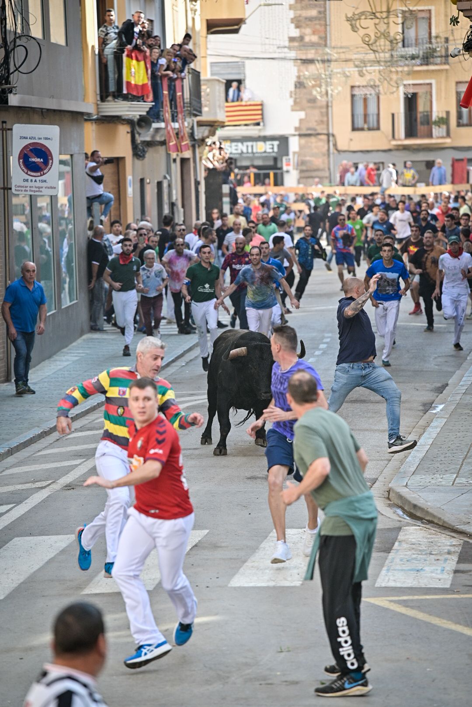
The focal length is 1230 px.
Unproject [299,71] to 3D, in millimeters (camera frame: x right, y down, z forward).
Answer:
(3276, -14554, 63156)

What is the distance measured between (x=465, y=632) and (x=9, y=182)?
1309cm

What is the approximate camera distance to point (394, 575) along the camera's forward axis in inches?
341

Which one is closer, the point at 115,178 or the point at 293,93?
the point at 115,178

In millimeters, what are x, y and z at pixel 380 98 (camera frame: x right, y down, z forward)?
(7591, -13403, 64438)

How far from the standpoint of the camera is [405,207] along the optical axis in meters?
39.9

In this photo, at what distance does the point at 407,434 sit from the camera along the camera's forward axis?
563 inches

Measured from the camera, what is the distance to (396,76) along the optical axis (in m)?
62.3

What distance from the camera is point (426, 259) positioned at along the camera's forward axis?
22.7 meters

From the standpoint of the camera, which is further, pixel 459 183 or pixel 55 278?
pixel 459 183

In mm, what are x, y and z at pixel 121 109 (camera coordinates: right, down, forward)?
(-2614, -5562, 27938)

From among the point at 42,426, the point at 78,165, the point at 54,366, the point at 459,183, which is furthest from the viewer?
the point at 459,183

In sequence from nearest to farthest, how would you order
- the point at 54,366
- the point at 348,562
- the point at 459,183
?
1. the point at 348,562
2. the point at 54,366
3. the point at 459,183

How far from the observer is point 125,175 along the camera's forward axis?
99.9 ft

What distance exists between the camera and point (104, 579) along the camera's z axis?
28.9 feet

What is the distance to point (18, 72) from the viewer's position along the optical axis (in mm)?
19078

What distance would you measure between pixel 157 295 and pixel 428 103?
154 ft

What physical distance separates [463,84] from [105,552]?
58565mm

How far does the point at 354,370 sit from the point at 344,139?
53.2 meters

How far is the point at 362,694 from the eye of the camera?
645cm

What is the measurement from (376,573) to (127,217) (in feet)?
73.7

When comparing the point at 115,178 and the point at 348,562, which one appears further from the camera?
the point at 115,178

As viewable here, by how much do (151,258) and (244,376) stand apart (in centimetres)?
847
